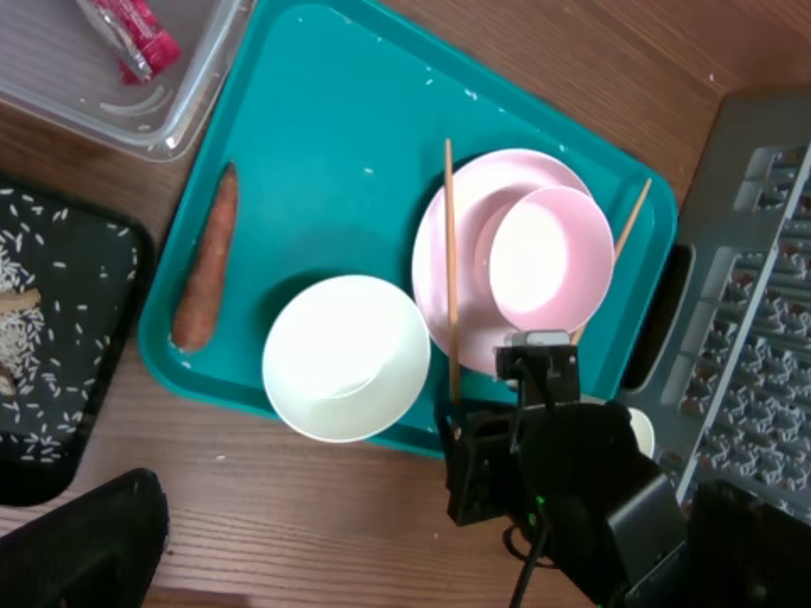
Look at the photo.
Input: In 3D, how far are the fingertips from the pinkish plate seen at [507, 174]? Answer in millimeters. Tell me briefly.
Output: approx 381 mm
Input: Along the approach vector, what's the offset from the TCP to the white bowl seen at [347, 355]? Answer in millimeters. Tell me briefly.
Output: 279 mm.
Input: The teal tray seen at [350, 93]: how far above or below the gripper axis, as the wrist camera sees it? Answer in millimeters. Tell me briefly.
Output: 36 mm up.
Input: quick check: the white bowl seen at [347, 355] left or right of the tool tip
Tell me briefly.
Output: Confirmed: left.
Input: Is the teal tray seen at [350, 93] right of the gripper or left of it? Tell me briefly.
Output: Going by the photo, left.
Input: How far ahead of the fingertips, along the approach axis, is the teal tray seen at [350, 93]? Answer in millimeters. Tell me briefly.
Output: Roughly 351 mm ahead of the tips.
